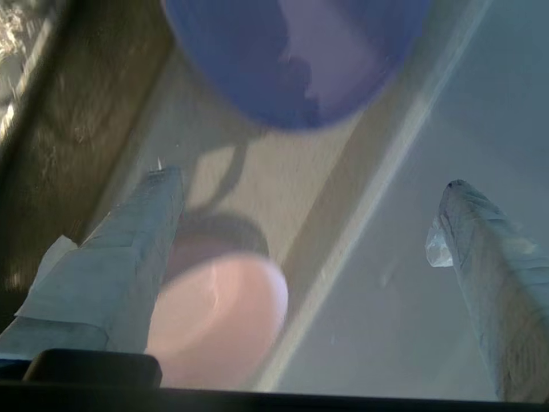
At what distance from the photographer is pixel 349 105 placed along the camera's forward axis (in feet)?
0.91

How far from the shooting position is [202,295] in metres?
0.29

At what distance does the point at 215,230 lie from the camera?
0.27m

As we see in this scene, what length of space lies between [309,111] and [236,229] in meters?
0.10

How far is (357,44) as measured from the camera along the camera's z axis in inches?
10.55

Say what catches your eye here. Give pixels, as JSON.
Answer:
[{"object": "pale pink bowl", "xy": [218, 320]}]

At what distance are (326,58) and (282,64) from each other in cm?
3.7

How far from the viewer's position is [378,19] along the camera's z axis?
26.7cm

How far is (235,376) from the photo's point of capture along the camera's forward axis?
0.34 m

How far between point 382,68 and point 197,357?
0.912ft

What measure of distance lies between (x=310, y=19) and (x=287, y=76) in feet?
0.14

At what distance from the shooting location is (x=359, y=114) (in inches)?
11.97

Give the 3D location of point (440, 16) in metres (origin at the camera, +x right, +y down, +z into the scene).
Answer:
(0.131, -0.149, 0.287)

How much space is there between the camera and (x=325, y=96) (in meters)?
0.27

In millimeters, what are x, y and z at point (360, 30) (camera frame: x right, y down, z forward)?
(62, -127, 265)
